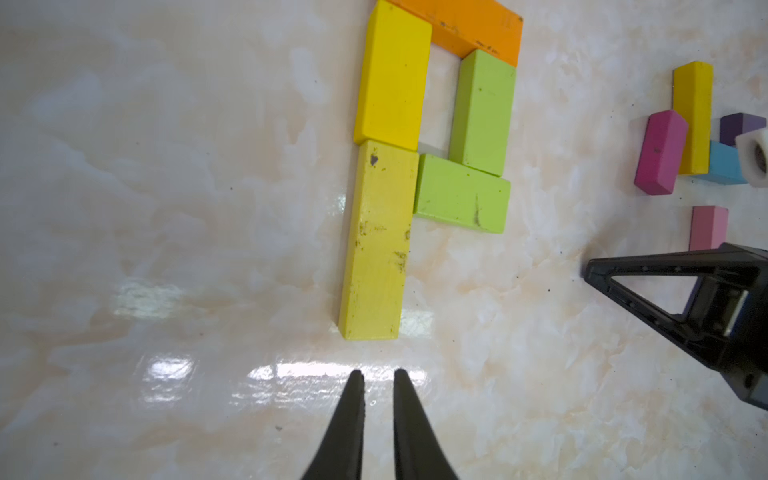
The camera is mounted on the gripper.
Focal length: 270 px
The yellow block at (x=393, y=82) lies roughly 122 millimeters from the fingertips.
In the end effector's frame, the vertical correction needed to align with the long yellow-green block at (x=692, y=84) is 92 millimeters up.
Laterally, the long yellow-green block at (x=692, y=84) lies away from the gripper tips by 273 millimeters right.
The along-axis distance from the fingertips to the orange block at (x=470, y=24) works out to 113 millimeters.
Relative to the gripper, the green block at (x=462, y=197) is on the right.
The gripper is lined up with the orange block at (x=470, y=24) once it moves 48 millimeters right and 117 millimeters up.
